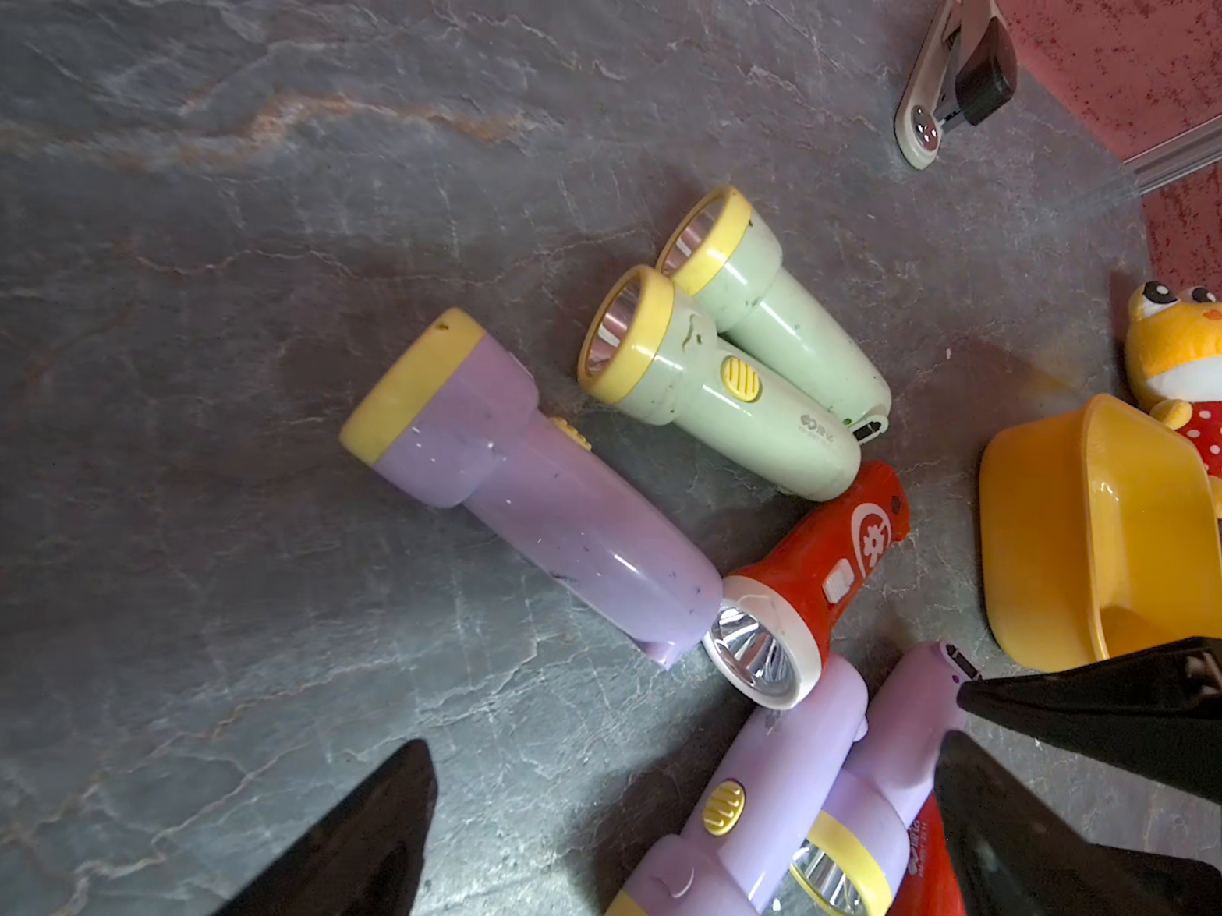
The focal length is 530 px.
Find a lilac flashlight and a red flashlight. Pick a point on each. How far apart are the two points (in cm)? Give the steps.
Lilac flashlight: pixel (449, 430), depth ≈ 12.9 cm
Red flashlight: pixel (787, 599), depth ≈ 18.2 cm
Gap across the image ≈ 10.6 cm
Depth gap = 18.2 - 12.9 = 5.3 cm
Distance = sqrt(gap across the image^2 + depth gap^2) = sqrt(10.6^2 + 5.3^2) = 11.9 cm
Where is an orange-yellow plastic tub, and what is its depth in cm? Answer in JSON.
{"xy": [1124, 540], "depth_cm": 44.1}
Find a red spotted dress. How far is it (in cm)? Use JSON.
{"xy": [1208, 430], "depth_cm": 47.0}
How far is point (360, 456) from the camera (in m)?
0.126
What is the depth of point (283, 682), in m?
0.138
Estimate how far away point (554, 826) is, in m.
0.171
